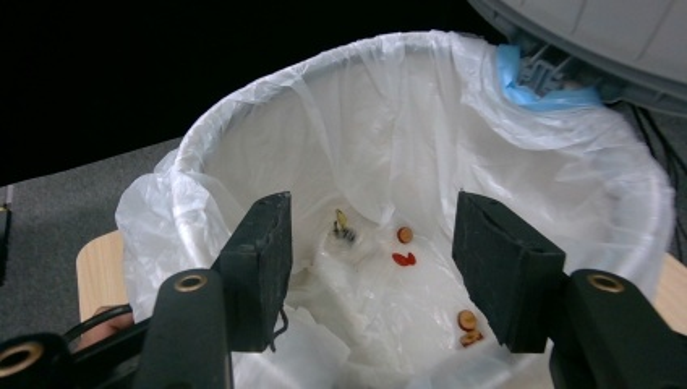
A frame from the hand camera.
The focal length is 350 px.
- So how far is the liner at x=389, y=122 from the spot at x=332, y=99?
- Around 2.2 in, point to point.
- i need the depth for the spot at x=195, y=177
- About 6.2 in from the camera.
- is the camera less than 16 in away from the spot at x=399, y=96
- Yes
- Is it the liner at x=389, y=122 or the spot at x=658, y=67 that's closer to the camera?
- Should be the spot at x=658, y=67.
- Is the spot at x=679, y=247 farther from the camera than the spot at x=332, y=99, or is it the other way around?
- I think the spot at x=679, y=247.
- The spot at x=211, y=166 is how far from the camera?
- I'd say 7.0 in.
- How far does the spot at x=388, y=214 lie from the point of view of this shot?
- Around 13.4 in.
